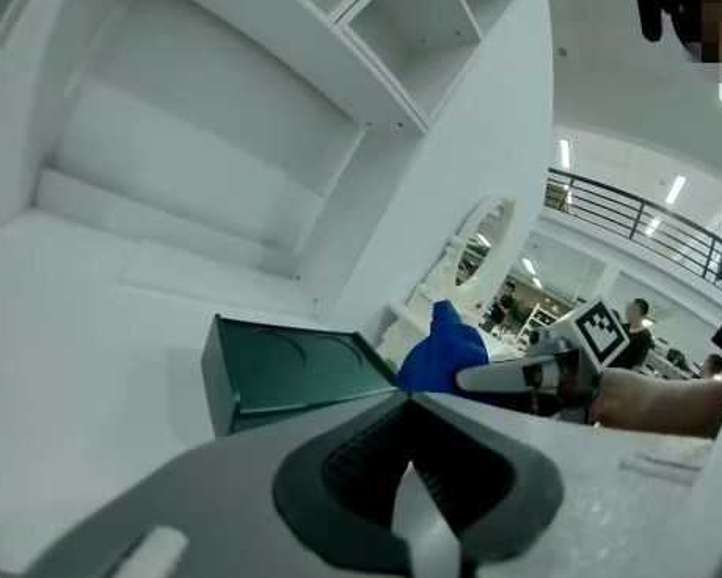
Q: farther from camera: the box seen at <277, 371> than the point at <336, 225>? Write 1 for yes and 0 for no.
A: 0
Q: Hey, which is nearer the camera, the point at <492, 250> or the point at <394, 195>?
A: The point at <394, 195>
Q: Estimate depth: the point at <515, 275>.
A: 4.360 metres
